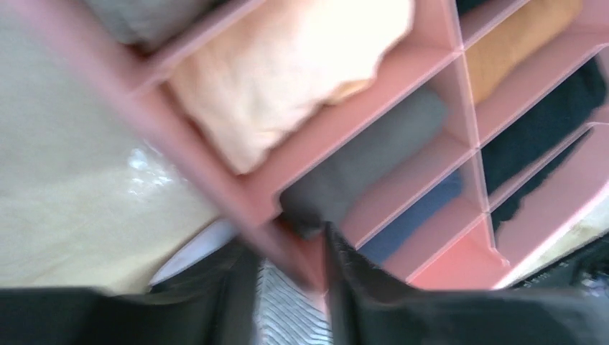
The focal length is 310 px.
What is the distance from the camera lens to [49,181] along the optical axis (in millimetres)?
155

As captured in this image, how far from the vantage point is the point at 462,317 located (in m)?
0.031

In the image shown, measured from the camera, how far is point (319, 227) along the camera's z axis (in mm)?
153

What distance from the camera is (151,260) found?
200 millimetres

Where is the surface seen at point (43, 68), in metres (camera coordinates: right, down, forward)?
(-0.117, -0.046, 0.135)

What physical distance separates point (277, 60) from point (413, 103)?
7.2 centimetres

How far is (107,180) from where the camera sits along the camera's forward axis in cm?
16.7

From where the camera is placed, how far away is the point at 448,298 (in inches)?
1.29

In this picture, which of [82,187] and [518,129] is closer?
[82,187]

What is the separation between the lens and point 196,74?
11.3 cm

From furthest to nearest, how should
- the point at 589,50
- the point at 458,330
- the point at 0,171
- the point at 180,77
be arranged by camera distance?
1. the point at 589,50
2. the point at 0,171
3. the point at 180,77
4. the point at 458,330

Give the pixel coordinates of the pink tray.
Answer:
[250,205]

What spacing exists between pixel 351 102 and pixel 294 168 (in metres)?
0.040

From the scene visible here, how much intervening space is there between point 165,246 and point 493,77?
0.744 feet

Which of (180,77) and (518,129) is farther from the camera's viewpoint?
(518,129)

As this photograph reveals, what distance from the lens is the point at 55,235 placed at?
16.8 centimetres

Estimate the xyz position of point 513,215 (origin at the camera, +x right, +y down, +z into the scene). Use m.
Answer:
(0.163, 0.033, 0.245)

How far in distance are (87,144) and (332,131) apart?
0.123 metres
